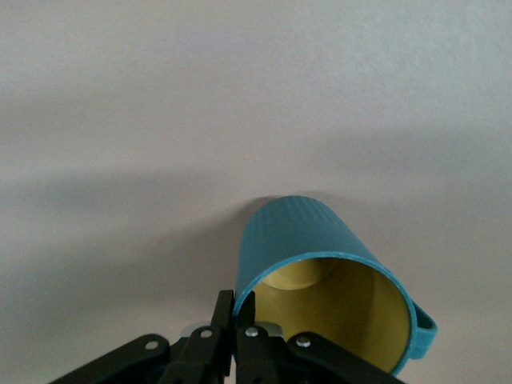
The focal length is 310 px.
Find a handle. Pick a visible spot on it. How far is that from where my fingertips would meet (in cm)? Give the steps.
Where the fingertips would meet: pixel (237, 306), depth ≈ 16.4 cm
Handle: pixel (427, 328), depth ≈ 14.1 cm
Forward = object depth - fingertip depth = 14.1 - 16.4 = -2.3 cm
Right of the fingertips ≈ 8.9 cm
Down from the fingertips ≈ 0.3 cm
Total distance = √(forward² + right² + down²) = √((-2.3)² + 8.9² + 0.3²) = 9.2 cm
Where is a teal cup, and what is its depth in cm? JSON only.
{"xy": [317, 282], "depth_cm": 22.0}
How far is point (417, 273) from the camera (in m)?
0.261
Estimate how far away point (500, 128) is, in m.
0.232
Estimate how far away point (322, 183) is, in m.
0.242
